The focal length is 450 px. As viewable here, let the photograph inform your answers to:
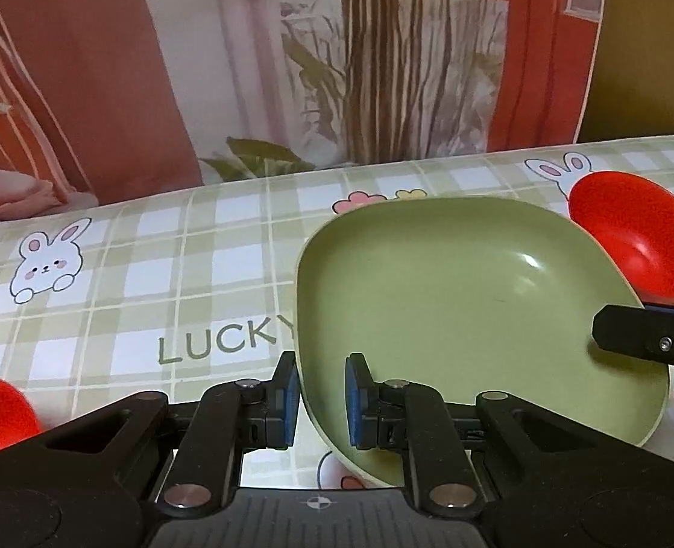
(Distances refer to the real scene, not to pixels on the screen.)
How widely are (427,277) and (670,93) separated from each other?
44.8 centimetres

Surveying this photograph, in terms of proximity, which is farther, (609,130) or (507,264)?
(609,130)

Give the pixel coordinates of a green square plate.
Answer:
(461, 295)

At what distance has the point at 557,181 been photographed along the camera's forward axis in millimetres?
350

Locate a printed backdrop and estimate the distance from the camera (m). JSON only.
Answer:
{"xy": [148, 29], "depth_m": 0.269}

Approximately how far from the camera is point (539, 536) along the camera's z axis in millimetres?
48

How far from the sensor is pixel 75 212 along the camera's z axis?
36.3 cm

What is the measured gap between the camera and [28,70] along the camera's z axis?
0.839 ft

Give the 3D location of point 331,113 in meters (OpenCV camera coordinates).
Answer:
(-0.005, -0.139, 0.376)

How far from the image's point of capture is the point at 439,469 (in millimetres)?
67

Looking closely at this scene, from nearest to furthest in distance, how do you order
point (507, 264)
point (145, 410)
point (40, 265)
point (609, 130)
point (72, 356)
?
point (145, 410) < point (507, 264) < point (72, 356) < point (40, 265) < point (609, 130)

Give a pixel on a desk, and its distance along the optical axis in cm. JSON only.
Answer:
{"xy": [105, 283], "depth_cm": 29.4}

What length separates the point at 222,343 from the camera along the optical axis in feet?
0.848

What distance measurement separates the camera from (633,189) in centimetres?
26.8

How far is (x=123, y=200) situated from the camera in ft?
1.326

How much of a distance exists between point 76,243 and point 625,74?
553mm

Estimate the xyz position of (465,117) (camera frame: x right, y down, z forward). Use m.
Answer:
(0.119, -0.143, 0.386)

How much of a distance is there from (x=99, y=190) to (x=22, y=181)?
8.2 cm

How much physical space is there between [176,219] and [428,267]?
0.221 meters

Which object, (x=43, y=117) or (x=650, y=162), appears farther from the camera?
(x=650, y=162)
